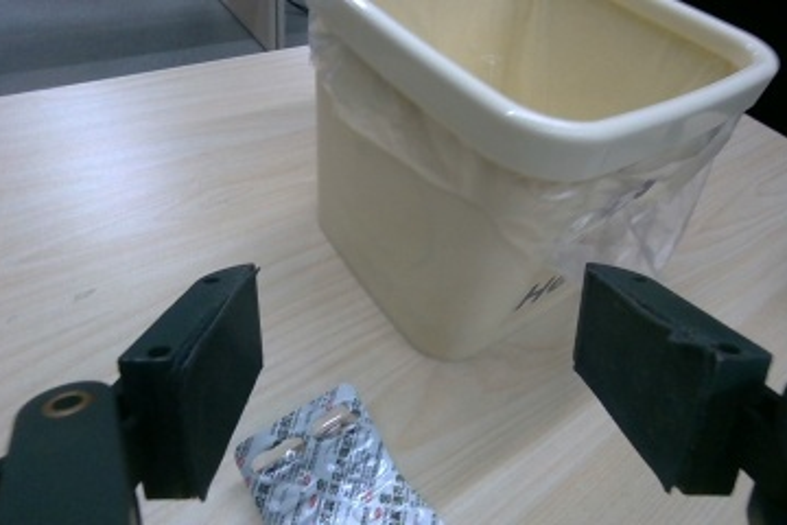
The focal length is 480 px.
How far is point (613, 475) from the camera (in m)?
0.227
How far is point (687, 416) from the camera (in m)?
0.070
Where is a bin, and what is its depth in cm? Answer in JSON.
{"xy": [527, 119], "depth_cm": 13.6}
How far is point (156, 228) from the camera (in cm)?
28.2
